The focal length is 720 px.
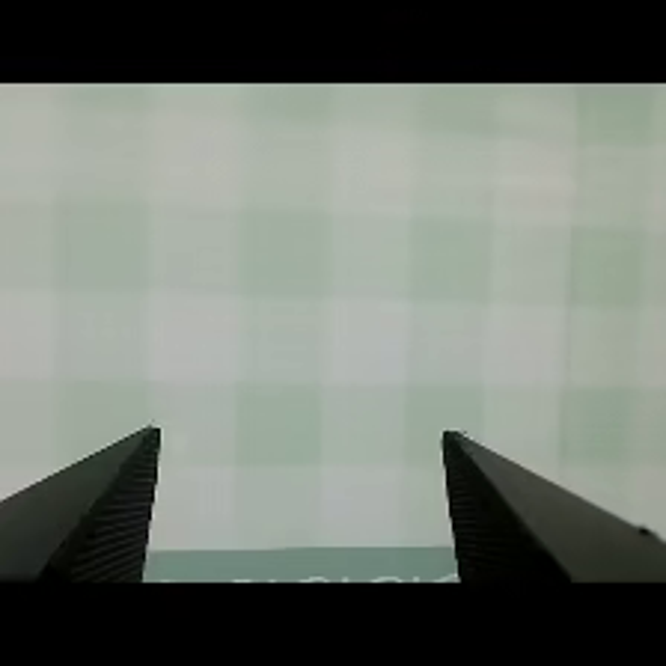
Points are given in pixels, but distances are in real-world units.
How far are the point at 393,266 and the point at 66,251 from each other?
5.67 inches

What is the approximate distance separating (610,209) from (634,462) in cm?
12.5

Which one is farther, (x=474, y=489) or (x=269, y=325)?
(x=269, y=325)

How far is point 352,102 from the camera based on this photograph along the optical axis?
1.048ft

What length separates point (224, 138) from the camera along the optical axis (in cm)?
31.3

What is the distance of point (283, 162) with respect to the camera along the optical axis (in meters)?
0.317

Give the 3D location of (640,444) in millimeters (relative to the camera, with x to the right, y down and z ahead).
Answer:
(164, 50, 354)

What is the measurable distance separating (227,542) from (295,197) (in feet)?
0.523

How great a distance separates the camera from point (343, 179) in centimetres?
32.1

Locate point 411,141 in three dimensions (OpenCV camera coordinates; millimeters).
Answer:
(46, -92, 323)

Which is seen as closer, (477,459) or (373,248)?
(477,459)

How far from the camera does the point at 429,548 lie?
0.342m

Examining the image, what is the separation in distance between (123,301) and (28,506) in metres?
0.230

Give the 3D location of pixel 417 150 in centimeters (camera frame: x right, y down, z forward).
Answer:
(4.9, -8.8, 32.4)

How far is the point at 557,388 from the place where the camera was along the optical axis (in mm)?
345

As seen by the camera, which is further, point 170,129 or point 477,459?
point 170,129

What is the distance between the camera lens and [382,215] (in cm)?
32.4

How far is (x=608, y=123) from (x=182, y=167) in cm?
19.9

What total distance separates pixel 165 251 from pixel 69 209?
4.3cm

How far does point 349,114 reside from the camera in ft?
1.049

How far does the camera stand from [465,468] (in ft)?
0.365
